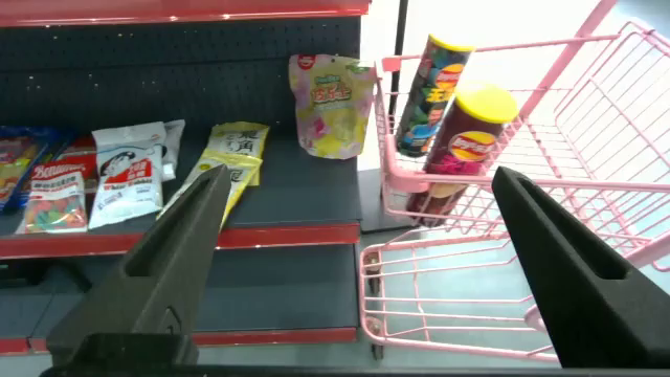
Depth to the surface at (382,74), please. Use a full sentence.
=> The surface at (382,74) appears at a camera distance of 56.4 centimeters.
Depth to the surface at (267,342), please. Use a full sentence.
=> The surface at (267,342) appears at a camera distance of 93.7 centimeters.
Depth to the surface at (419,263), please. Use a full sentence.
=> The surface at (419,263) appears at a camera distance of 111.8 centimeters.
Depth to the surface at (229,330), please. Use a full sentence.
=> The surface at (229,330) appears at a camera distance of 89.9 centimeters.
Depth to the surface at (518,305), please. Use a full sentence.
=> The surface at (518,305) appears at a camera distance of 103.5 centimeters.
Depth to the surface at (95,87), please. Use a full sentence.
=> The surface at (95,87) appears at a camera distance of 72.7 centimeters.
